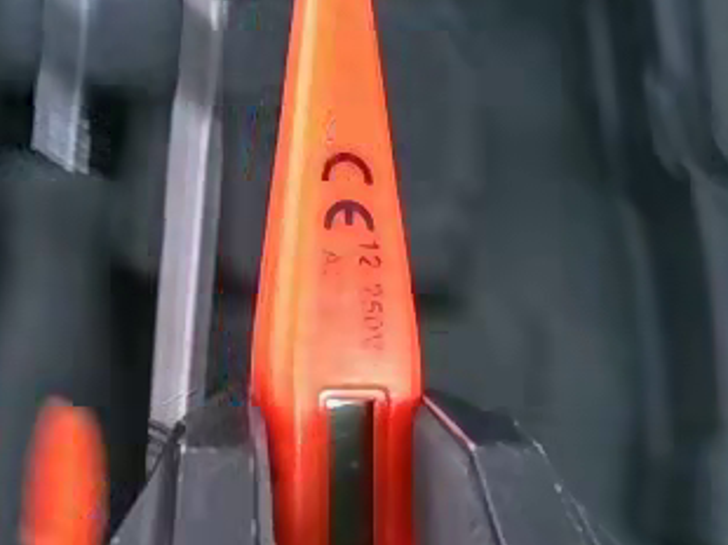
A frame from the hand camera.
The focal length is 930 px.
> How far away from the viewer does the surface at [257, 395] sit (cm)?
Estimated at 9.3 centimeters.
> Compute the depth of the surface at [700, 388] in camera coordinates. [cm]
Roughly 15.6 centimeters from the viewpoint.
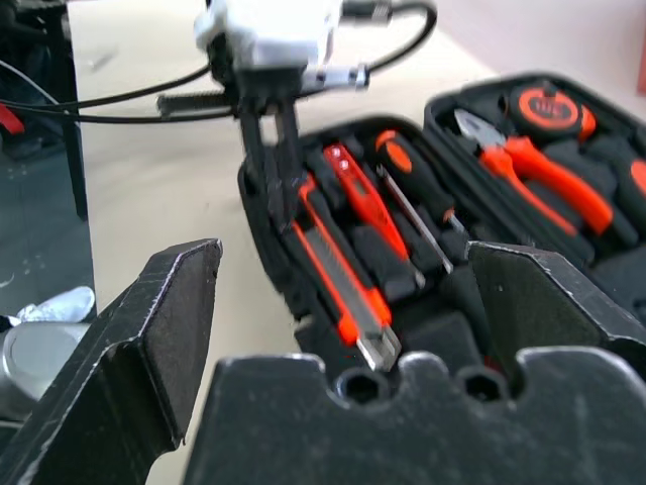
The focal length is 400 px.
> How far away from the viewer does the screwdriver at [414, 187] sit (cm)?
Estimated at 26.8 centimeters.
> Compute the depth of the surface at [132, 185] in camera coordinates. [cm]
Roughly 30.5 centimeters from the viewpoint.
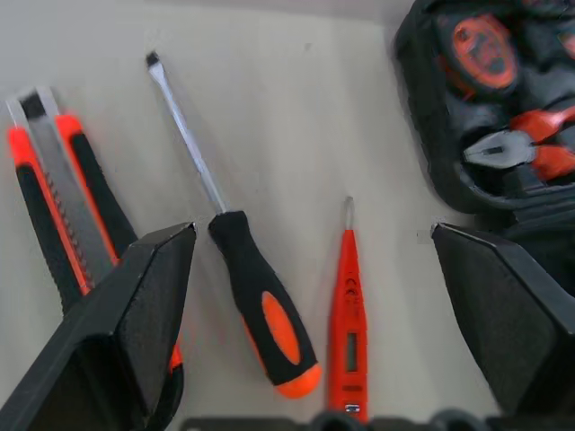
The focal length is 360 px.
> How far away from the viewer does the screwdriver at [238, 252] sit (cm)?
Estimated at 16.6 centimeters.
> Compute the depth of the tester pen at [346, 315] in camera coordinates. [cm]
Roughly 17.5 centimeters from the viewpoint.
